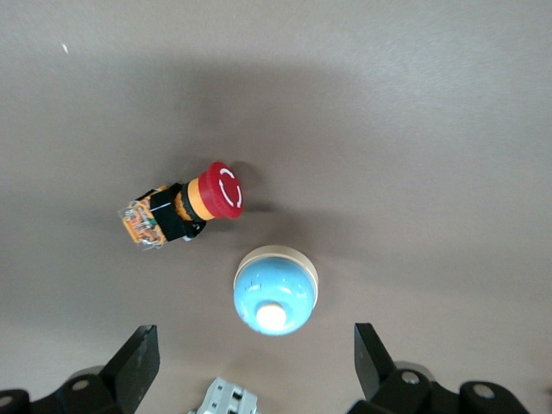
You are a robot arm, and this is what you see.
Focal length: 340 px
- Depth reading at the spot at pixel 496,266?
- 9.2 inches.
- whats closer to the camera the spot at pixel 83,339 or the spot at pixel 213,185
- That would be the spot at pixel 213,185.
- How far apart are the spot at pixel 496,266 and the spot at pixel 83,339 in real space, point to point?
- It comes to 13.8 inches.
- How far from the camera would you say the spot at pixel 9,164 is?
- I'd estimate 9.9 inches.
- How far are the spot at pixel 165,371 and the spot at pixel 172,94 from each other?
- Roughly 9.7 inches.
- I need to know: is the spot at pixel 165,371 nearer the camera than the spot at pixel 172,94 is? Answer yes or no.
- No
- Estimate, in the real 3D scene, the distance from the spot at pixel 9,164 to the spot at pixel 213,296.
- I get 7.3 inches.
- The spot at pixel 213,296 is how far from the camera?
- 10.7 inches, roughly.
